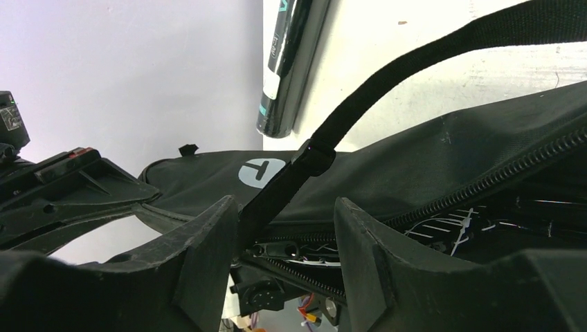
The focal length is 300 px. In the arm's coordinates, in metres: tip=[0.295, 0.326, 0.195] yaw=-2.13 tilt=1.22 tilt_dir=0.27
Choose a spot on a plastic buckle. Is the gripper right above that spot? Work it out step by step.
Plastic buckle: pixel (312, 159)
Going straight down, the gripper lands at: (507, 168)
Error right in the image ≈ 0.006 m (measured parallel to the ground, though from here the point appears left of the landing spot)
Error up in the image ≈ 0.022 m
Image right, in the arm's axes = (cos(yaw), sin(yaw)) = (cos(-2.13), sin(-2.13)) = (-0.531, -0.848)
Image up, in the arm's axes = (-sin(yaw), cos(yaw)) = (0.848, -0.531)
Move = error right × image right + error up × image up = 0.006 × (-0.531, -0.848) + 0.022 × (0.848, -0.531) = (0.015, -0.017) m
New position = tip + move = (0.295, 0.326) + (0.015, -0.017) = (0.310, 0.309) m
Length of the move = √(0.015² + (-0.017)²) = 0.023 m
Lined up (within 0.02 m)? 0.023 ≥ 0.02, so no
